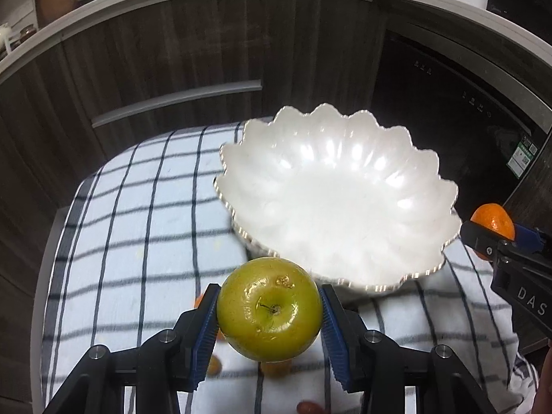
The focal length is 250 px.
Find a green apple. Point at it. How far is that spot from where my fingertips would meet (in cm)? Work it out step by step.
Where the fingertips would meet: pixel (268, 291), depth ≈ 13.1 cm
Green apple: pixel (268, 302), depth ≈ 9.1 cm
Forward = object depth - fingertip depth = 9.1 - 13.1 = -4.0 cm
Right of the fingertips ≈ 0.0 cm
Down from the fingertips ≈ -0.6 cm
Total distance = √(forward² + right² + down²) = √((-4.0)² + 0.0² + (-0.6)²) = 4.0 cm
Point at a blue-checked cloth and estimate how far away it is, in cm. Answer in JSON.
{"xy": [146, 237], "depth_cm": 27.7}
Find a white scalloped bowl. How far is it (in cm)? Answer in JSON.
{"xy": [335, 194], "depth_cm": 31.0}
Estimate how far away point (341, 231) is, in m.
0.28
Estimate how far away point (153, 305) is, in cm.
22.7
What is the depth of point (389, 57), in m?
0.58
